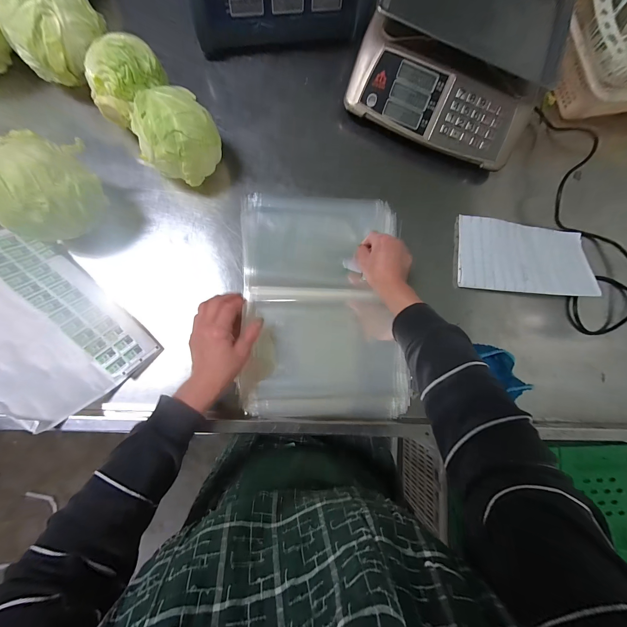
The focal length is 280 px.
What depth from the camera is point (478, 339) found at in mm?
533

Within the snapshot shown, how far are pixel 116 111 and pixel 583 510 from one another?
2.285 ft

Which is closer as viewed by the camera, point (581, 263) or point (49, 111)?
point (49, 111)

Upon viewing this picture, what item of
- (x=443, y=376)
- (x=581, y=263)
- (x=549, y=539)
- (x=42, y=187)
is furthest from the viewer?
(x=581, y=263)

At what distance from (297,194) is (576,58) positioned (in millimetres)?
641

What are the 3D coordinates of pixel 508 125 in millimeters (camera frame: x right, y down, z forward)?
(363, -349, 511)

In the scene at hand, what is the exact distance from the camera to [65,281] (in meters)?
0.412

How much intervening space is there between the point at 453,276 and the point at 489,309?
93 millimetres

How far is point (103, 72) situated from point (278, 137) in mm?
265

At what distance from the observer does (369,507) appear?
0.239 m

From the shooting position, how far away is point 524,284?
1.752ft

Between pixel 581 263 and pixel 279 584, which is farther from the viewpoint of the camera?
pixel 581 263

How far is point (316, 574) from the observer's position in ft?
0.643

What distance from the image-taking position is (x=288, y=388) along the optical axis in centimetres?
44.1

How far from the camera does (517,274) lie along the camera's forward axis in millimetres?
537

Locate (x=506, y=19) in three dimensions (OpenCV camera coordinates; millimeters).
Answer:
(422, -641, 600)

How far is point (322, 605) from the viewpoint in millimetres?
174

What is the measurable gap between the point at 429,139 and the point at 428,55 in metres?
0.128

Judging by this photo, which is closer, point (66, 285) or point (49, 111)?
point (66, 285)

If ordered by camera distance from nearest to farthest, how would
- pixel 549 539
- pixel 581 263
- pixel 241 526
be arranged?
pixel 549 539 → pixel 241 526 → pixel 581 263

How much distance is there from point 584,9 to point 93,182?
0.979 meters

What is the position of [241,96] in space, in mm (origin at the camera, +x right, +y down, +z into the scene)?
(-134, -407, 515)

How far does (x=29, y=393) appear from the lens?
394 millimetres
